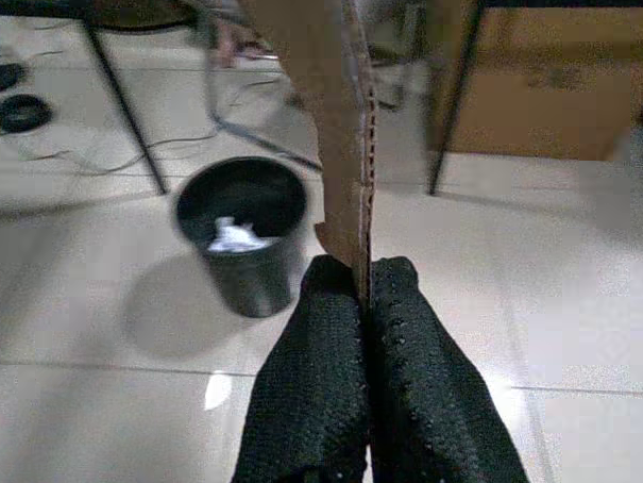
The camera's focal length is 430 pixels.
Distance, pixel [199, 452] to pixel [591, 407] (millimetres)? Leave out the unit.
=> 707
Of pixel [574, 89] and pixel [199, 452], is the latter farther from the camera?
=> No
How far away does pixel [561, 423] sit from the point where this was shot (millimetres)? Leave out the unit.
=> 765
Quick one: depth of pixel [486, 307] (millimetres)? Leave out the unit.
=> 900
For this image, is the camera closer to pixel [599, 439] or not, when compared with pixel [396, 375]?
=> No
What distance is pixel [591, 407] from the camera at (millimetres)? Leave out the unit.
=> 780
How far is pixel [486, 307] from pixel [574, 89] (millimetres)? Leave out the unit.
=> 555
